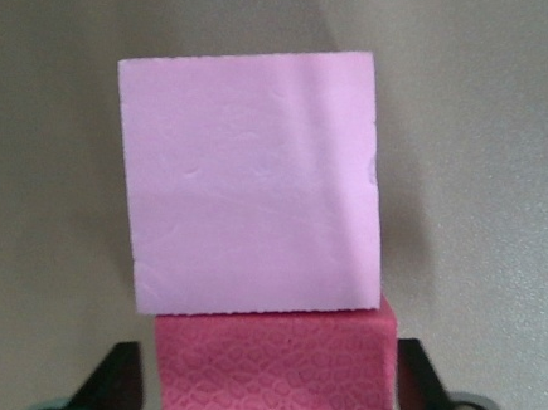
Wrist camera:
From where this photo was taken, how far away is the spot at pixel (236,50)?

17.0 cm or so.

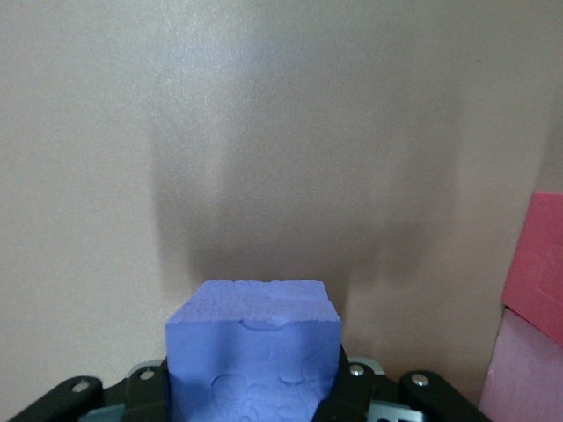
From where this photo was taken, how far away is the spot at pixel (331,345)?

10.6 cm or so.

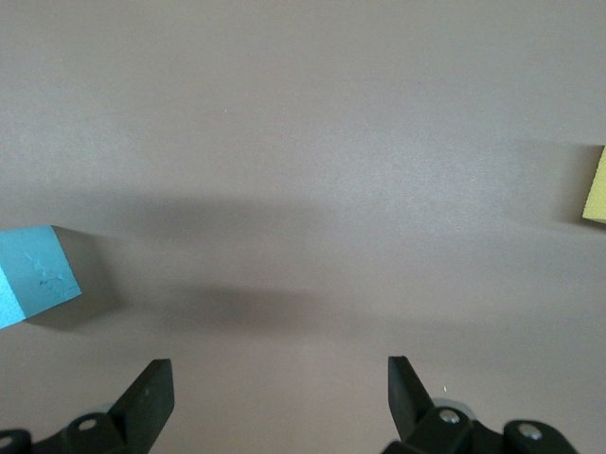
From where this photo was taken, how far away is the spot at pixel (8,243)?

23.6 cm or so.

